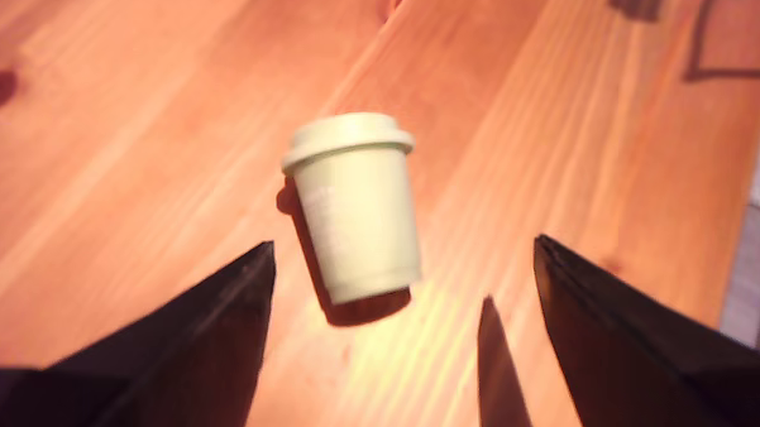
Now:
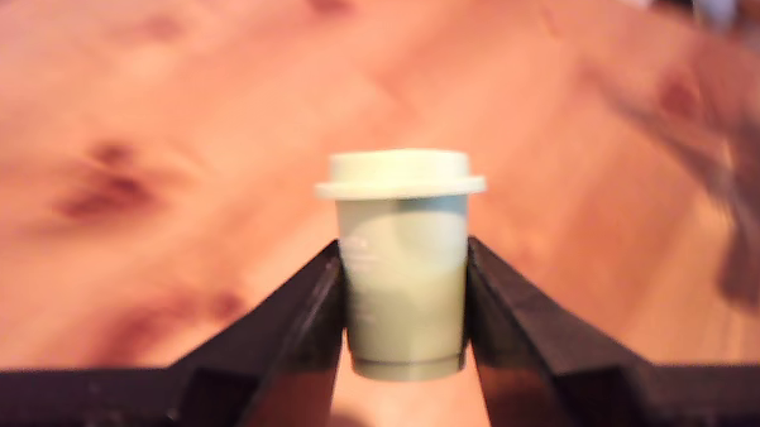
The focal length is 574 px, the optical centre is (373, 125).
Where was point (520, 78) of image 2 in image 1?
out of view
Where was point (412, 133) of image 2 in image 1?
out of view
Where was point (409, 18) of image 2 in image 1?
out of view
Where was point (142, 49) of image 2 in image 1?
out of view
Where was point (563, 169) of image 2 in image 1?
out of view
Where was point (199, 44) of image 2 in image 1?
out of view
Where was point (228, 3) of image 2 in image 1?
out of view
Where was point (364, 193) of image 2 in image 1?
moved
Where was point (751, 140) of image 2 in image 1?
out of view
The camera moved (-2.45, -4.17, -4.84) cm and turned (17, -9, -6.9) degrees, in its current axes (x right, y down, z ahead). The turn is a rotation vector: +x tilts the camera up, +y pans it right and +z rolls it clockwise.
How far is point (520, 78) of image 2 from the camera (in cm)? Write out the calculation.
In image 1: out of view, so can't triangulate
Estimated depth: about 34.5 cm
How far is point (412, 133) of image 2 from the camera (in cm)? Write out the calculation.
In image 1: out of view, so can't triangulate
Estimated depth: about 30.9 cm
